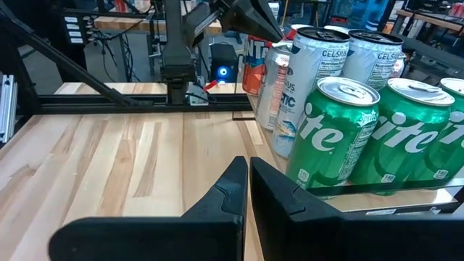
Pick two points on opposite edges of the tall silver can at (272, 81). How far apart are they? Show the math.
True span ≈ 12.4 cm
Endpoints: (264, 127), (280, 41)
Apparent span = √((280 - 264)² + (127 - 41)²) = 87 px
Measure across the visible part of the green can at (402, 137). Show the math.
True span ≈ 10.4 cm
Endpoints: (387, 182), (422, 83)
Apparent span = √((422 - 387)² + (182 - 83)²) = 105 px
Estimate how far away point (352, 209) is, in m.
0.251
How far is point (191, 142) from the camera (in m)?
0.552
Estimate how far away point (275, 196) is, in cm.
6.8
